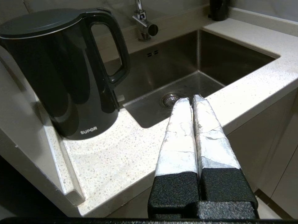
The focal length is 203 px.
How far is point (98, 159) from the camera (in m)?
0.39
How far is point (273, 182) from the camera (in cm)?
98.5
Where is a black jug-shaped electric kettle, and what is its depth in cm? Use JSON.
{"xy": [64, 72], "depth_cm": 34.2}
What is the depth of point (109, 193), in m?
0.34
